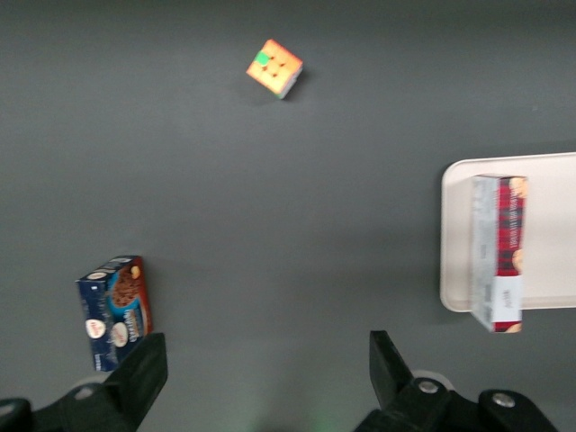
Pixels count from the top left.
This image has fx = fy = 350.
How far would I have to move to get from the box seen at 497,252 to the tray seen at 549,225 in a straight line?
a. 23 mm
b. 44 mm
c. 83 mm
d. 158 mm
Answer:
d. 158 mm
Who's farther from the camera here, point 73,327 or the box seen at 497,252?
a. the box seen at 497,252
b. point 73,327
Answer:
b. point 73,327
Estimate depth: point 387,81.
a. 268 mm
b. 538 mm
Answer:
b. 538 mm
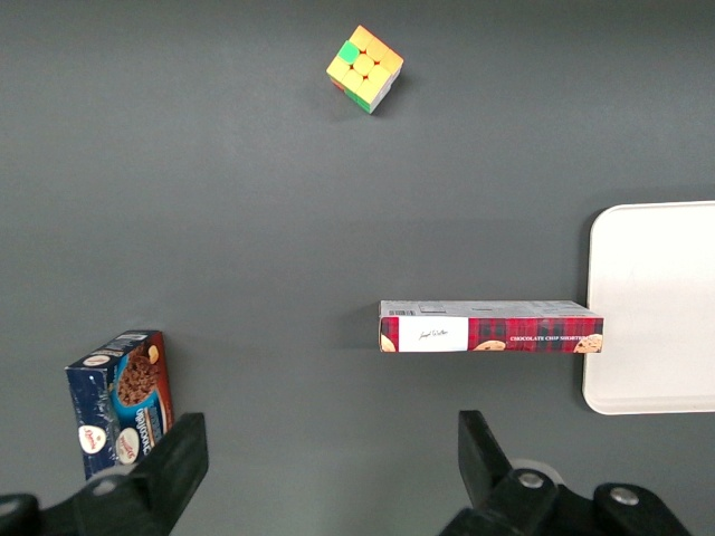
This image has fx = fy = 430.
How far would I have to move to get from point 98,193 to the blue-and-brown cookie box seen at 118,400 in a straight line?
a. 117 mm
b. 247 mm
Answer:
b. 247 mm
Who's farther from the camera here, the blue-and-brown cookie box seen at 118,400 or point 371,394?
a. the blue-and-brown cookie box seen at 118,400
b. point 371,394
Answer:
b. point 371,394
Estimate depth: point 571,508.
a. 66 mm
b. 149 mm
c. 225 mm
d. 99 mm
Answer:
d. 99 mm
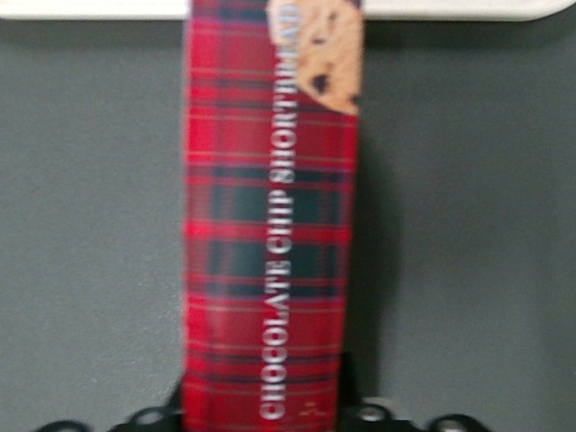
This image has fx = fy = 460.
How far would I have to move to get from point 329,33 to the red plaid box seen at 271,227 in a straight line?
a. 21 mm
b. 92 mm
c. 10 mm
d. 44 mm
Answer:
d. 44 mm
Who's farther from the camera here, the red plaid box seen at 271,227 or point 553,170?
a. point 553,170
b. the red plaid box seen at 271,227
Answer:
a. point 553,170
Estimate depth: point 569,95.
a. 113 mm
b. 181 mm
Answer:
b. 181 mm
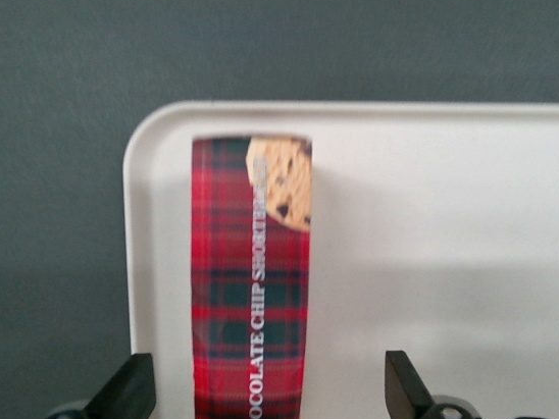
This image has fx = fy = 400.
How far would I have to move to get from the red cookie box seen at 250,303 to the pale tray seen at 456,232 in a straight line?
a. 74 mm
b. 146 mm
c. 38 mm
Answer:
b. 146 mm
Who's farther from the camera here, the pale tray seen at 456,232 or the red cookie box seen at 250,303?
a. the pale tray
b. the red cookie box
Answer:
a. the pale tray
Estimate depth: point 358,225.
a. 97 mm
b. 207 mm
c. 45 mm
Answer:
b. 207 mm
